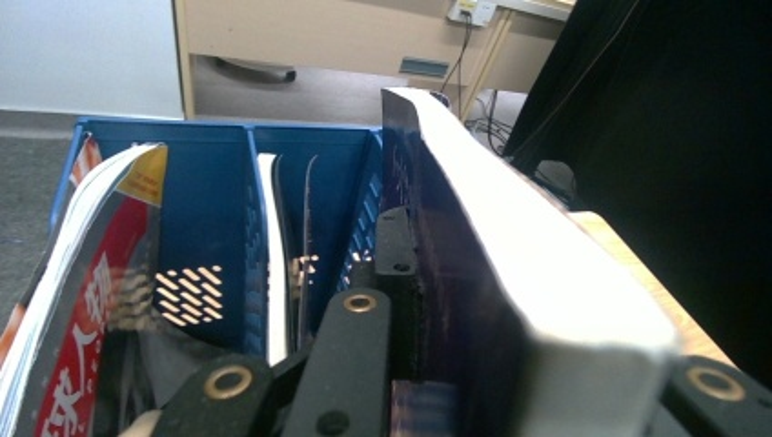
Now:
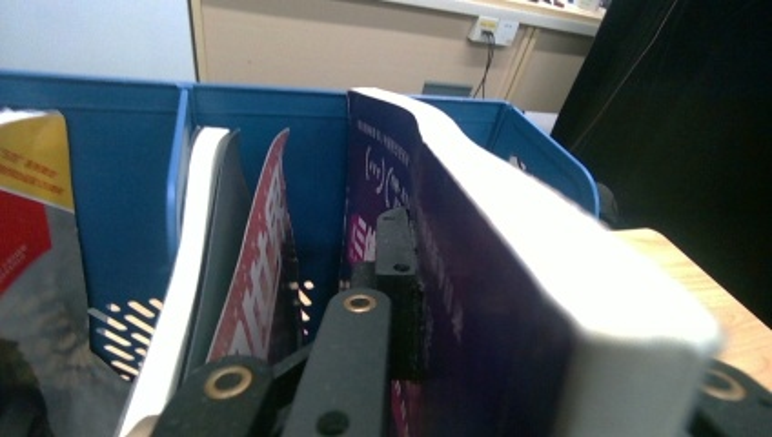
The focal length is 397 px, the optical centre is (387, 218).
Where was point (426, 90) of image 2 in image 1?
[404, 65]
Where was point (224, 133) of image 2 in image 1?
[273, 157]
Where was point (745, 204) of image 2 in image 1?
[682, 189]
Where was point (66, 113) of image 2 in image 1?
[168, 145]
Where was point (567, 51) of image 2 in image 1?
[539, 35]
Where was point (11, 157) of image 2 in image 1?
[137, 176]
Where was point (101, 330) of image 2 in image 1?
[160, 289]
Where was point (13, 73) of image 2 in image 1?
[142, 121]
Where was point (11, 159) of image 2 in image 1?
[137, 177]
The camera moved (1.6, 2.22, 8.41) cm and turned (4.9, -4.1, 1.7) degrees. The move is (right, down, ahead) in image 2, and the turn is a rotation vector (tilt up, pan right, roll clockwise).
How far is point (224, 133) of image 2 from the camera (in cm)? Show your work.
Match in image 1: (273, 157)
Lens distortion: small
With the camera's turn undone = (273, 157) rotated by (-4.9, 4.1, -1.7) degrees = (303, 195)
Parallax in x = 303 - 224 = 79 px
Pixels from centre = 303 - 387 = -84 px
Depth = (focal length * move right - pixels from centre * move ahead) / parallax = (397 * 1.6 - (-84) * 8.41) / 79 = (635.2 - (-706.44)) / 79 = 1341.64 / 79 = 17.0 cm
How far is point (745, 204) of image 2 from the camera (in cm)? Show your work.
Match in image 1: (682, 189)
Lens distortion: small
With the camera's turn undone = (682, 189) rotated by (-4.9, 4.1, -1.7) degrees = (727, 213)
Parallax in x = 727 - 745 = -18 px
Pixels from centre = 727 - 387 = 340 px
Depth = (focal length * move right - pixels from centre * move ahead) / parallax = (397 * 1.6 - 340 * 8.41) / (-18) = (635.2 - 2859.4) / (-18) = -2224.2 / (-18) = 123.6 cm
